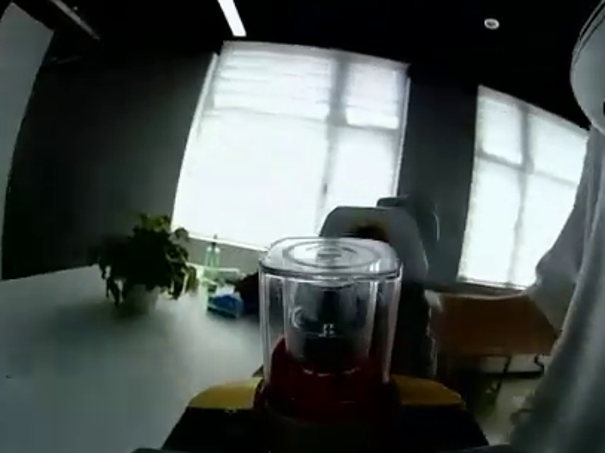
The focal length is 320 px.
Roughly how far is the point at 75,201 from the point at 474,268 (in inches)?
147.18

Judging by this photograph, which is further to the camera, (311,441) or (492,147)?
(492,147)

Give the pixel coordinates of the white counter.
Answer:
(6, 369)

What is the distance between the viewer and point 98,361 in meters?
0.58

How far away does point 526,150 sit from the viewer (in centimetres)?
239.3

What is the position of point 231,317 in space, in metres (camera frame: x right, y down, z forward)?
(-0.276, 0.344, 1.148)

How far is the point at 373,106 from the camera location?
97.84 inches

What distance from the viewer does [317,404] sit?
0.259ft

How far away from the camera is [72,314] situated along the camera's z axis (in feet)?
2.56

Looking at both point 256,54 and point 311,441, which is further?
point 256,54

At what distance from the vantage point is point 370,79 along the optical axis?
2.49 m

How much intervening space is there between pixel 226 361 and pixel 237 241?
179.2 centimetres

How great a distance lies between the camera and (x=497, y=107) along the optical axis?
240.4 centimetres

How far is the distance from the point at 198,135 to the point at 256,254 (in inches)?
44.94

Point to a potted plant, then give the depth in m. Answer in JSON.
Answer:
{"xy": [140, 262], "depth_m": 0.923}

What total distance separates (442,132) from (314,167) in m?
1.14

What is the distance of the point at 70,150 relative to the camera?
2.49 m

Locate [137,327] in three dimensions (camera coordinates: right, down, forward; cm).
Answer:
(-51.8, 30.8, 84.7)
